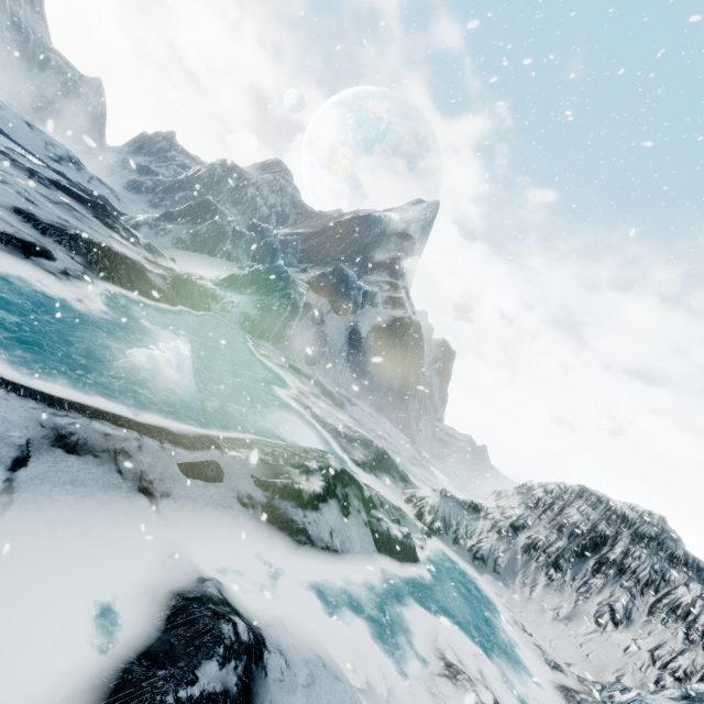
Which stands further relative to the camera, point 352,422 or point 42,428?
point 352,422

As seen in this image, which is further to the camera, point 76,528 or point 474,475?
point 474,475

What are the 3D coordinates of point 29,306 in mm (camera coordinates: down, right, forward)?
(-1026, -7255, 7910)

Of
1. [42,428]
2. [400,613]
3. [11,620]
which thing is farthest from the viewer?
[400,613]

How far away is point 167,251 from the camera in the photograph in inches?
1240

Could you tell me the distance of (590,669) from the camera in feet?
30.7

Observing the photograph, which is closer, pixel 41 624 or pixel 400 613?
pixel 41 624

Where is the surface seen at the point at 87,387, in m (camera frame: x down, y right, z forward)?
(0.67, -4.94, 6.57)

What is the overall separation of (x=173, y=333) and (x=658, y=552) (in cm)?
1942

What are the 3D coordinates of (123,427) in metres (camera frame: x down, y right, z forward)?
(1.17, -3.55, 5.48)

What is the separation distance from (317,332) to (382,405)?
29.8ft

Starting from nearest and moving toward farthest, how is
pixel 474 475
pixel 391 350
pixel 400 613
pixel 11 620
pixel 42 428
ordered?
pixel 11 620, pixel 42 428, pixel 400 613, pixel 391 350, pixel 474 475

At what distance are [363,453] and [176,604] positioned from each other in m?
11.0

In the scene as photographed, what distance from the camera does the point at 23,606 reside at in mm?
3027

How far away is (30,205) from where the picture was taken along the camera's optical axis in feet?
46.1

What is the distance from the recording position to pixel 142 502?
15.2 ft

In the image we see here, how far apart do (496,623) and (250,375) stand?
12267mm

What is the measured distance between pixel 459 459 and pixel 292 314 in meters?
25.7

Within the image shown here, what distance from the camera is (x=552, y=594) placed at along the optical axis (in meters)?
11.4

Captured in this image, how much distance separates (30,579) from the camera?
321cm

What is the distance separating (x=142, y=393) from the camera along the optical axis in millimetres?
7891

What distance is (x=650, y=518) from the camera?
1309cm

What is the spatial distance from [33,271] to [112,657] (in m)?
10.2
